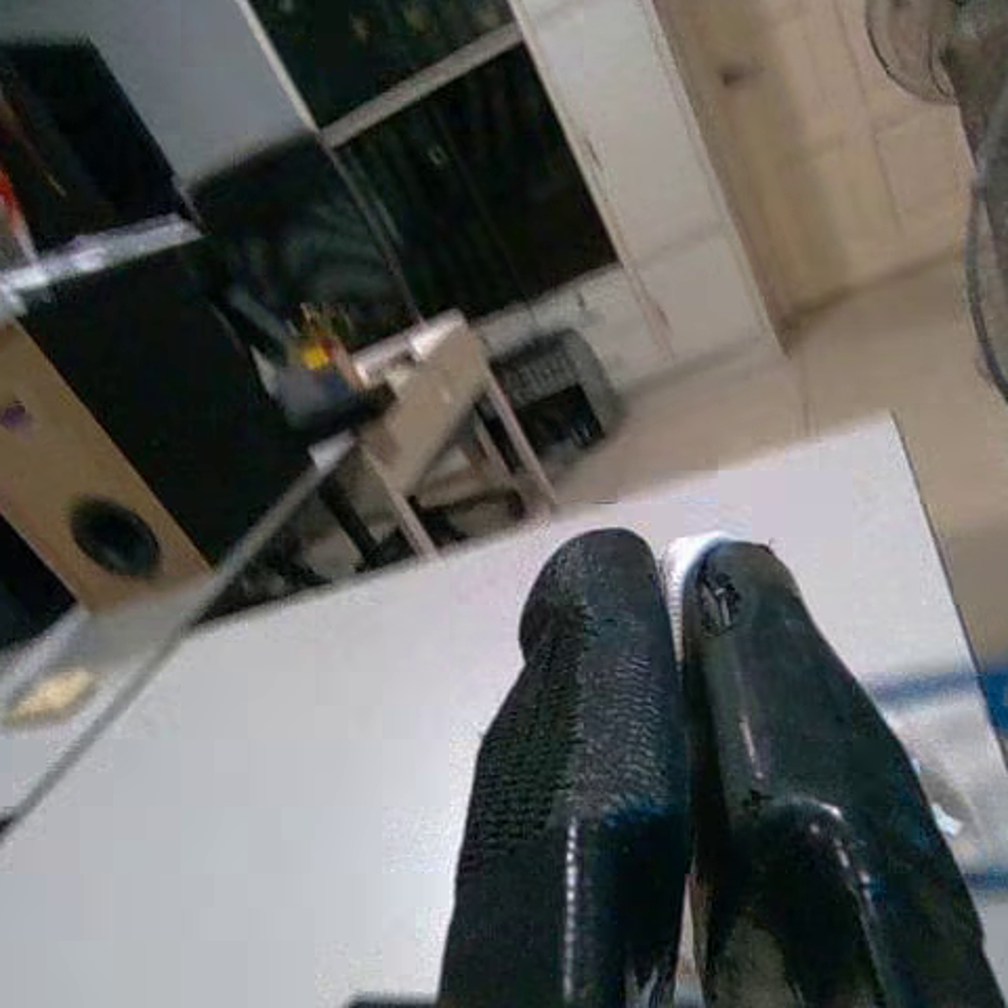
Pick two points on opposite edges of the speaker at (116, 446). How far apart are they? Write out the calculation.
Actual span ~ 34.1 cm
Edge pixels: (35, 291), (185, 578)
Apparent span = sqrt((185 - 35)**2 + (578 - 291)**2) = 324 px
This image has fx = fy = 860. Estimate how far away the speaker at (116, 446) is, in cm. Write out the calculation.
Distance = focal length * actual span / apparent span = 860 * 34.1 / 324 = 90.5 cm
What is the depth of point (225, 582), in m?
0.960
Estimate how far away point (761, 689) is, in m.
0.067
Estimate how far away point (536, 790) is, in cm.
6.0
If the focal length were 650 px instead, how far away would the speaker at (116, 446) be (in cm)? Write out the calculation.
Distance = focal length * actual span / apparent span = 650 * 34.1 / 324 = 68.4 cm
